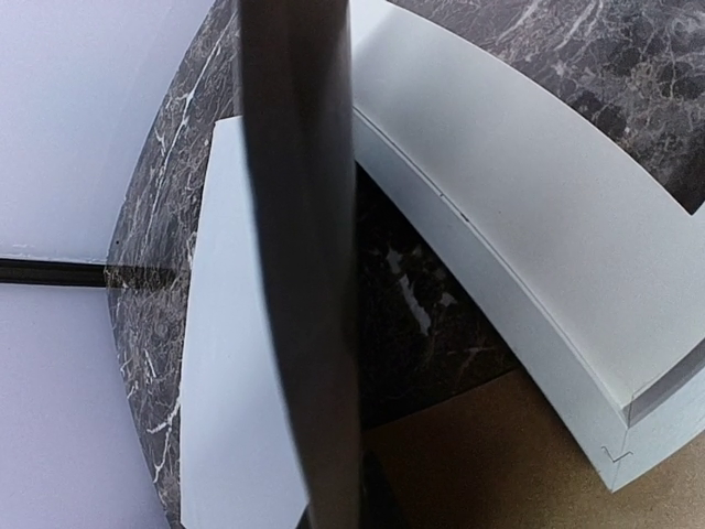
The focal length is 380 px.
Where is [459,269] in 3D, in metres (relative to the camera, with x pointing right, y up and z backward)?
(0.042, -0.001, -0.133)

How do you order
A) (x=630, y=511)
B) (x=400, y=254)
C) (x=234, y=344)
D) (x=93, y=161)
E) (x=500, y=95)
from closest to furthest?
(x=630, y=511) → (x=500, y=95) → (x=400, y=254) → (x=234, y=344) → (x=93, y=161)

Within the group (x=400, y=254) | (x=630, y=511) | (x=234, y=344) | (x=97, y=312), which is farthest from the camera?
(x=97, y=312)

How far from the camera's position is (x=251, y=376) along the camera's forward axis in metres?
0.221

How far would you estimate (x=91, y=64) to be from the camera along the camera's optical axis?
1.090ft

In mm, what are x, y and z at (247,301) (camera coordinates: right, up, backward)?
(-59, -22, -228)

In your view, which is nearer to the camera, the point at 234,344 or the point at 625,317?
the point at 625,317

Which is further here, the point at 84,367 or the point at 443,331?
the point at 84,367

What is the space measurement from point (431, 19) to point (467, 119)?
6.0 cm

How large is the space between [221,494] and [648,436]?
28.1cm

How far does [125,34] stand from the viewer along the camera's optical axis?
328mm

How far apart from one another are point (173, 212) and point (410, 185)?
0.831 feet

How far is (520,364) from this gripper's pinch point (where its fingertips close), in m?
0.066

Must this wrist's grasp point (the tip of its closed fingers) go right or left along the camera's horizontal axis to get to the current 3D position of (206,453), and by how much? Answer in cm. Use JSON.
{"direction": "left", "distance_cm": 11.2}

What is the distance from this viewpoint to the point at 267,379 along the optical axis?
0.210 m

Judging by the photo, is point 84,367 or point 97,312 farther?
point 97,312

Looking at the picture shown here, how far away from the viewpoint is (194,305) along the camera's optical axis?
279 millimetres

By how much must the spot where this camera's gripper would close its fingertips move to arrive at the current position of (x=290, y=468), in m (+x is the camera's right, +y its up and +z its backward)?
(-0.033, -0.061, -0.100)

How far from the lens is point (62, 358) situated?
17.22 inches

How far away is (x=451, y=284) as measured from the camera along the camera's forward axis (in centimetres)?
13.8

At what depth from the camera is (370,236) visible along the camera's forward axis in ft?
0.539

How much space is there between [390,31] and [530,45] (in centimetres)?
7.4

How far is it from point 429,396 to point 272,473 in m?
0.125

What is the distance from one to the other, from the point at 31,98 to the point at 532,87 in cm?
50.6

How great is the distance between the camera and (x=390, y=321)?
0.510 ft

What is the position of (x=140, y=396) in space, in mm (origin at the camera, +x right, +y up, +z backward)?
(-239, -153, -384)

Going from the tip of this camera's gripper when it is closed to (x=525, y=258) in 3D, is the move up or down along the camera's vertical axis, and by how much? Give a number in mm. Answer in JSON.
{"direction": "up", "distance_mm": 56}
